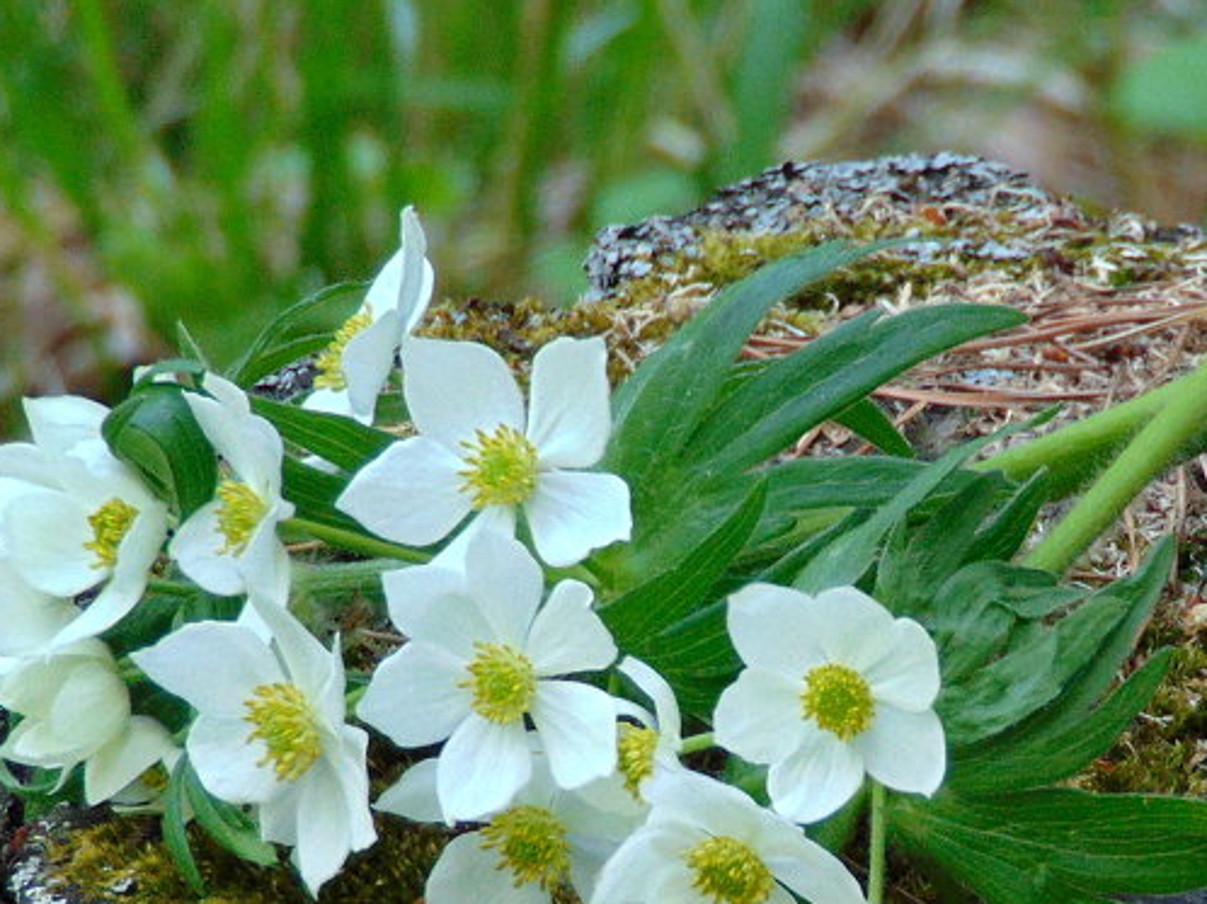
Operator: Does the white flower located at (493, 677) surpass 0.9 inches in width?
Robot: yes
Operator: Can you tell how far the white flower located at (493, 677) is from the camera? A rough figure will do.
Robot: It's 20 inches away.
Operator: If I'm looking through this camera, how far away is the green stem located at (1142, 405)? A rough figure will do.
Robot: It's about 23 inches away.
